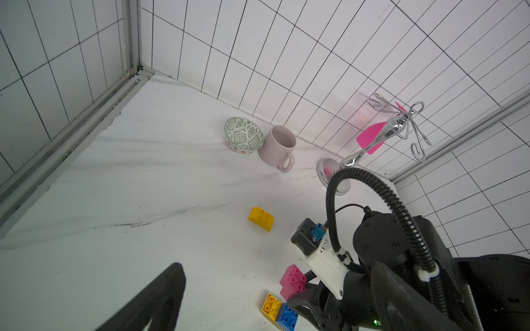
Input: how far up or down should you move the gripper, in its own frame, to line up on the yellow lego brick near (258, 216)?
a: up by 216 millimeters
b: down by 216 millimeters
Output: b: down by 216 millimeters
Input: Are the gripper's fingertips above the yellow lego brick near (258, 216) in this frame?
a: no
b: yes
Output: a: no
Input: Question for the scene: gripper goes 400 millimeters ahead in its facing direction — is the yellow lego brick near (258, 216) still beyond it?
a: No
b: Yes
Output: a: No
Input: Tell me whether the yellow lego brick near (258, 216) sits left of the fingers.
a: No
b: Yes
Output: b: Yes
